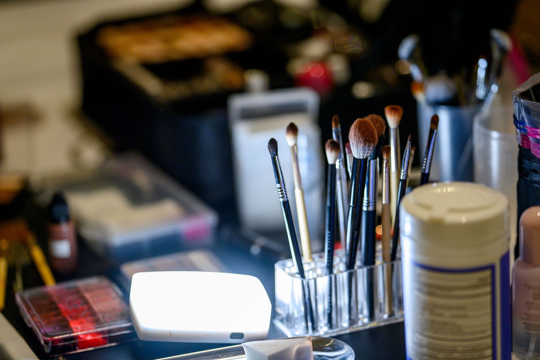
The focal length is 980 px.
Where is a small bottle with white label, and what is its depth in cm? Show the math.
Position in the image: (61, 236)
Edge pixels: (57, 193), (65, 272)
Size in the image = √((65 − 57)² + (272 − 193)²) = 79 px
Actual size ≈ 8.5 cm
Distance = focal length × actual size ÷ size in the image = 980 × 8.5 ÷ 79 = 105.4 cm
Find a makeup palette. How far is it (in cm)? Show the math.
Position in the image: (76, 315)
Edge pixels: (21, 312), (129, 318)
Size in the image = √((129 − 21)² + (318 − 312)²) = 108 px
Actual size ≈ 10.0 cm
Distance = focal length × actual size ÷ size in the image = 980 × 10.0 ÷ 108 = 90.7 cm
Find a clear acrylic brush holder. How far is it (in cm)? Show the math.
Position in the image: (342, 297)
Edge pixels: (276, 300), (402, 293)
Size in the image = √((402 − 276)² + (300 − 293)²) = 126 px
Actual size ≈ 11.1 cm
Distance = focal length × actual size ÷ size in the image = 980 × 11.1 ÷ 126 = 86.3 cm
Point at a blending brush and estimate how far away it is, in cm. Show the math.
Position in the image: (371, 213)
Edge pixels: (368, 317), (376, 115)
Size in the image = √((376 − 368)² + (317 − 115)²) = 202 px
Actual size ≈ 16.8 cm
Distance = focal length × actual size ÷ size in the image = 980 × 16.8 ÷ 202 = 81.5 cm
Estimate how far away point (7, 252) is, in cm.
109.7
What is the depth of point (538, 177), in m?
0.789
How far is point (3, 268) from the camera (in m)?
1.050
